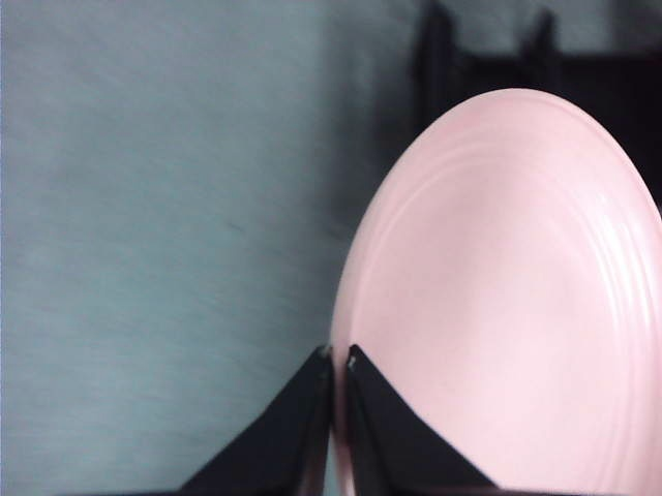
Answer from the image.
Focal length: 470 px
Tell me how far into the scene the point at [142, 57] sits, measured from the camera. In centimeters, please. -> 37.2
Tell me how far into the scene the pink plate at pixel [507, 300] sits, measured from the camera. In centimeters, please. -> 19.2
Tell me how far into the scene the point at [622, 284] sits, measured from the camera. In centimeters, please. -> 22.6
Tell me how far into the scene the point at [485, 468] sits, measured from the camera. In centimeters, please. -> 18.0
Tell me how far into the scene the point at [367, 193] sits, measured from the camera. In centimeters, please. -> 35.1
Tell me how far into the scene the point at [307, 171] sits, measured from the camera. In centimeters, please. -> 35.5
